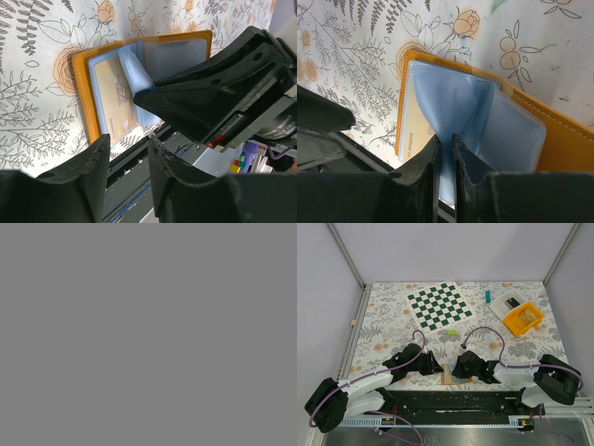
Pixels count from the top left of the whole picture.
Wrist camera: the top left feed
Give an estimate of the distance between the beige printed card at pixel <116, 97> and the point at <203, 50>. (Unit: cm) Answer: About 9.9 centimetres.
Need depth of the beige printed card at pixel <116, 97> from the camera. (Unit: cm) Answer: About 19.5 centimetres.
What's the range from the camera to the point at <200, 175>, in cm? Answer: About 7.6 centimetres.
